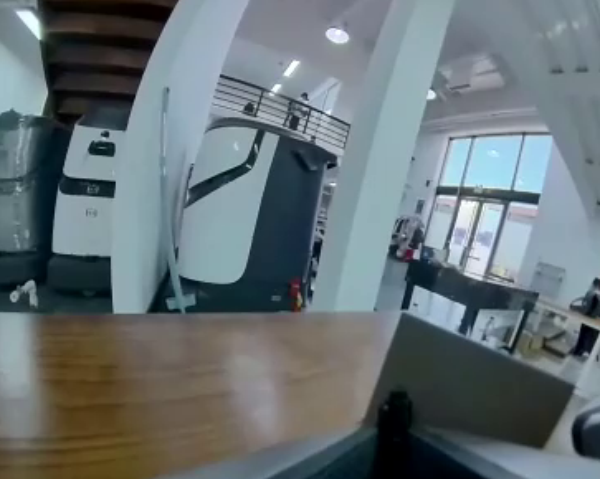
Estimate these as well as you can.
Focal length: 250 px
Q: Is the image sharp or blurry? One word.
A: Blurry
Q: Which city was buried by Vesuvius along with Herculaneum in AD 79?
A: Pompeii was buried by the eruption of Mount Vesuvius in AD 79.
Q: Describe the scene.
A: A wooden surface fills the foreground of a bright, high-ceilinged indoor space with white pillars. Large white and dark machines stand behind it on the left, below a staircase and a railed upper level. On the right there is a dark table, and tall glass doors and windows let in daylight.
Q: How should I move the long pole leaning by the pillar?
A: Grip it firmly near the middle and lift it upright, taking care not to knock the pillar or the machine beside it.
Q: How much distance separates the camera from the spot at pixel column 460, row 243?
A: 5.777 metres
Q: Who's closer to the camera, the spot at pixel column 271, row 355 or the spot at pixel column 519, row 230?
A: the spot at pixel column 271, row 355
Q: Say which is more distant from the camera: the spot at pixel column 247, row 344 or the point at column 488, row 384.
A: the spot at pixel column 247, row 344
